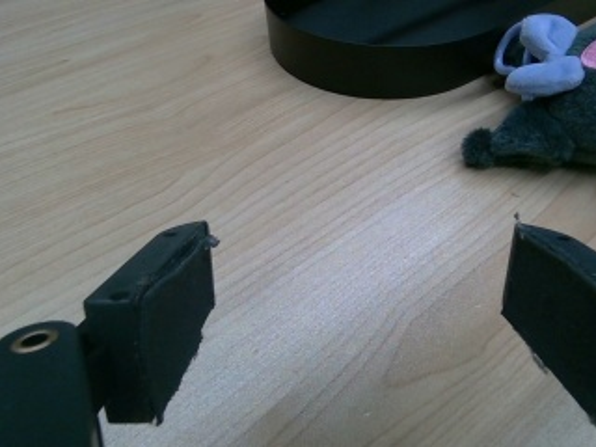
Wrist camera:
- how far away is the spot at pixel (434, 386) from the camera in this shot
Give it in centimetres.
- 12.4 centimetres
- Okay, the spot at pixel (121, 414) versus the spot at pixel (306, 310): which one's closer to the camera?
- The spot at pixel (121, 414)
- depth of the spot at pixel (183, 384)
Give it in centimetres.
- 13.2 centimetres
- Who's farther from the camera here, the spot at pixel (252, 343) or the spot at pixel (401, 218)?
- The spot at pixel (401, 218)
